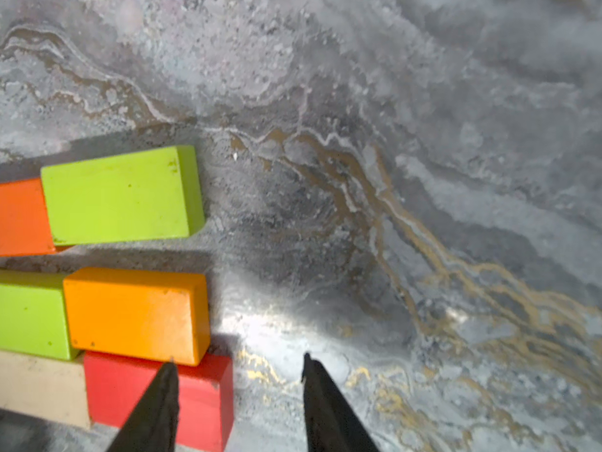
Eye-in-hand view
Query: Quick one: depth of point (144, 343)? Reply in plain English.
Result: Roughly 0.121 metres from the viewpoint.
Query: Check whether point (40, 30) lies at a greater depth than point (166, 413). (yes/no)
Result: yes
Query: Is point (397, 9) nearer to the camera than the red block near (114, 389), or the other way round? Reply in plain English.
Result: Going with point (397, 9).
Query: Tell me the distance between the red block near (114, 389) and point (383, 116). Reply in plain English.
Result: ~0.140 metres
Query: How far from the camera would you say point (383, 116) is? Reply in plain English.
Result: 0.109 metres from the camera.
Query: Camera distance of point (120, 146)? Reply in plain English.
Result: About 0.119 metres from the camera.
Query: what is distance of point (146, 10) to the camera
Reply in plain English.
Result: Point (146, 10) sits about 0.107 metres away.
